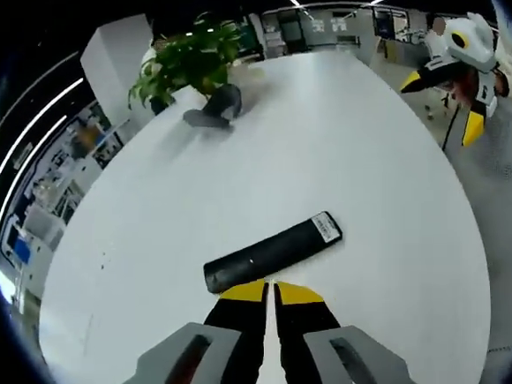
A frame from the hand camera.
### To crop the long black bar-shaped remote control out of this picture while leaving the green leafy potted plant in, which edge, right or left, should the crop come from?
right

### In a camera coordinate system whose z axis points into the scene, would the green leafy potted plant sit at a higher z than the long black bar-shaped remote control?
yes

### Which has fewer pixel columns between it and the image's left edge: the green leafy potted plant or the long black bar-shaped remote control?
the green leafy potted plant

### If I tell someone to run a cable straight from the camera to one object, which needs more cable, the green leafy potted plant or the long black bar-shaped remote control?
the green leafy potted plant

